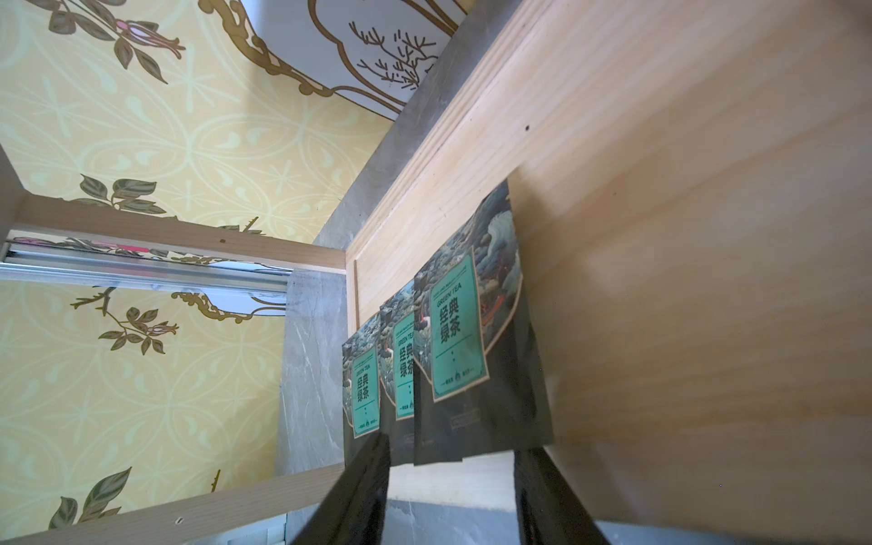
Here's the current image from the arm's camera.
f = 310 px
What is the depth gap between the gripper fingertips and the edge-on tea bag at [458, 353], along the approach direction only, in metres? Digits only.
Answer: 0.033
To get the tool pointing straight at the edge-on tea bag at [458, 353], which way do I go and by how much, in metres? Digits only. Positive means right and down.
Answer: (0.004, -0.007)
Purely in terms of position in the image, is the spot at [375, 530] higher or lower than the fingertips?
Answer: lower
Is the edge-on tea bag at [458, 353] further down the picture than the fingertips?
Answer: no
